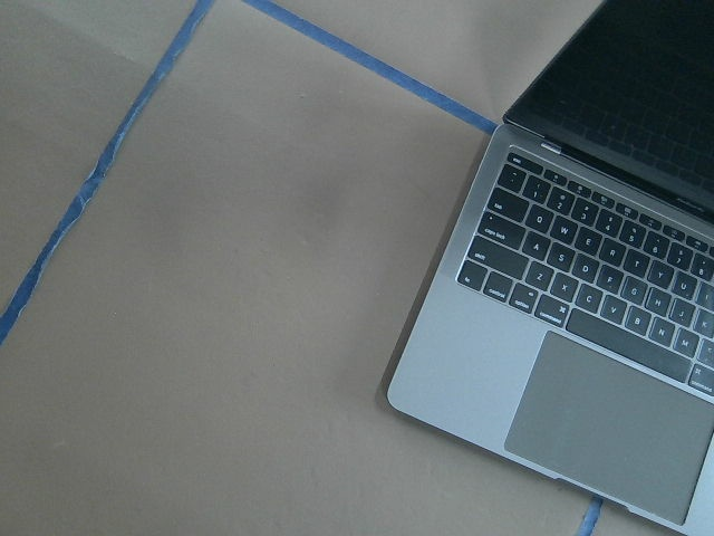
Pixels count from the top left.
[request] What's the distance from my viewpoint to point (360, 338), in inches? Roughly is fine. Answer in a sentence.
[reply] Relative to the camera, point (360, 338) sits at a depth of 14 inches.
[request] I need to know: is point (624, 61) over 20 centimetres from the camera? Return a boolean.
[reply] true
